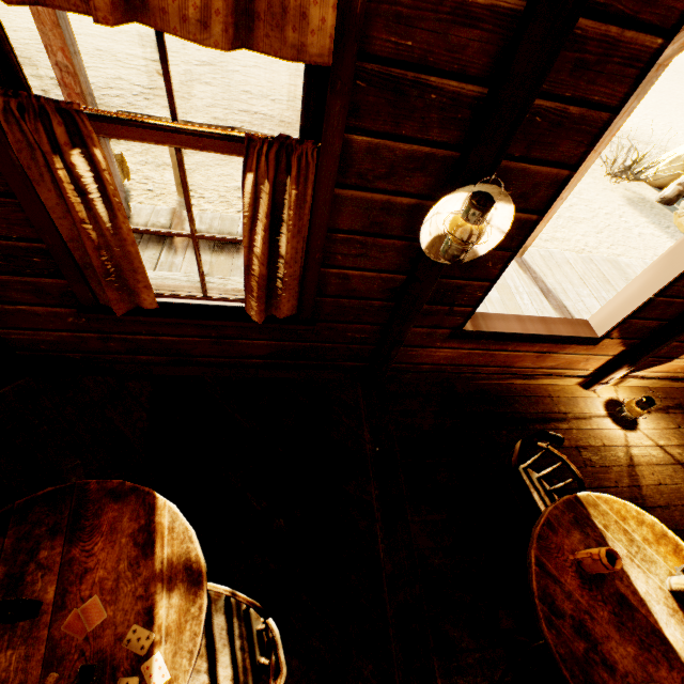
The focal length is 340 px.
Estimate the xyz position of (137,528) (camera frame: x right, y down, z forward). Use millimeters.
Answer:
(-887, 808, 1482)

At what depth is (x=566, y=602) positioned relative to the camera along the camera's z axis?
161 centimetres

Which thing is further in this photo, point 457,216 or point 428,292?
point 428,292

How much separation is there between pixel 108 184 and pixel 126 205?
2.70 meters

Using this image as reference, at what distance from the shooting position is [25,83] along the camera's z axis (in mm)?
1322

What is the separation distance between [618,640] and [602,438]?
2078 millimetres

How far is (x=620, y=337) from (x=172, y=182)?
5.89 m

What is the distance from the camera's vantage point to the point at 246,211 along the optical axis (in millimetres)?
1717

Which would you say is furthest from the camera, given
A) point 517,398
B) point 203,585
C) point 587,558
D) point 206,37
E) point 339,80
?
point 517,398

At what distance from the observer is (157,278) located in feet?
9.23

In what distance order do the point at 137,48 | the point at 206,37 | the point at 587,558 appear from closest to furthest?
the point at 206,37 < the point at 587,558 < the point at 137,48

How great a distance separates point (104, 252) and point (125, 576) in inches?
59.9

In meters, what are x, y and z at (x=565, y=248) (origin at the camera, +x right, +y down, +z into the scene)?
(3.98, -1.66, 6.08)

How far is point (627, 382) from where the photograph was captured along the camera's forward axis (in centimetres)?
361

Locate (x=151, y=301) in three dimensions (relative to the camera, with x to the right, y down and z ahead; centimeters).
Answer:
(-120, -25, 214)

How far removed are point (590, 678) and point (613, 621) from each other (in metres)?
0.29

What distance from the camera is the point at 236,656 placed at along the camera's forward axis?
154 cm

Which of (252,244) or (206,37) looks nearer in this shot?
(206,37)

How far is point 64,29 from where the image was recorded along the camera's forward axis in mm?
2605

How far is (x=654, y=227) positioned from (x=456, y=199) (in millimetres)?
8519

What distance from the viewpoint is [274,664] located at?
1.35 meters

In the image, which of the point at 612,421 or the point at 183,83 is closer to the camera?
the point at 612,421

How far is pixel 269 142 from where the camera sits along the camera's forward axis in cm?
146
